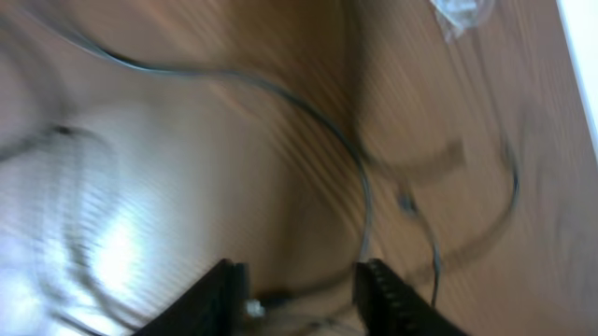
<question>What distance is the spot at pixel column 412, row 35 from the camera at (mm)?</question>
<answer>Roughly 281 millimetres.</answer>
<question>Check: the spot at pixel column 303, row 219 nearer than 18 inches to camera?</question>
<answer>Yes</answer>
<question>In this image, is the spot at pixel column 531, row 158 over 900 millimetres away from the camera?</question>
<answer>No</answer>
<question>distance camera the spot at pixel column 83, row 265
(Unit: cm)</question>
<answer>The depth is 22.8 centimetres.</answer>
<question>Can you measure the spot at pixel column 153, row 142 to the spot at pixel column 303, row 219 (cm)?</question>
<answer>Somewhere around 14.6 centimetres.</answer>
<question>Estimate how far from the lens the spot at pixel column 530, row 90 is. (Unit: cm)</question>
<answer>About 35.9 centimetres from the camera.</answer>
